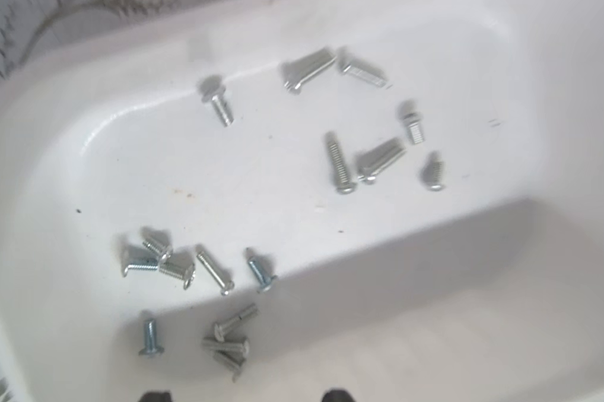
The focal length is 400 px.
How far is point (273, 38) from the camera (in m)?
0.162
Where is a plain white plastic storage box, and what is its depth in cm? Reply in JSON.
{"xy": [480, 302], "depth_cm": 19.5}
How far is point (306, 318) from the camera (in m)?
0.188
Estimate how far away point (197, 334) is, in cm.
18.6
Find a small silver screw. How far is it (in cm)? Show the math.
Position in the image: (346, 185)
Edge pixels: (325, 138), (348, 193)
Size in pixels = √((348 − 325)² + (193 − 138)²) = 60 px
Real size ≈ 2.5 cm
Depth = focal length × real size / size in pixels = 400 × 2.5 / 60 = 16.7 cm
